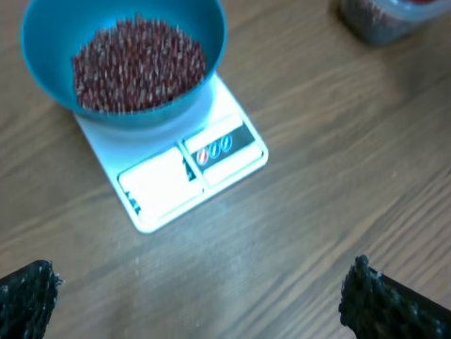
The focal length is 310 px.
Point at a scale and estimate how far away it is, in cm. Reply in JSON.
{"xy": [171, 163], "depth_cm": 30.2}
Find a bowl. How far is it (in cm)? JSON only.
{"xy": [63, 23], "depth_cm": 28.4}
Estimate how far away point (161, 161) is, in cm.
30.1
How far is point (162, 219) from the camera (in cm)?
28.9
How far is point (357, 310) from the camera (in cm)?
9.2
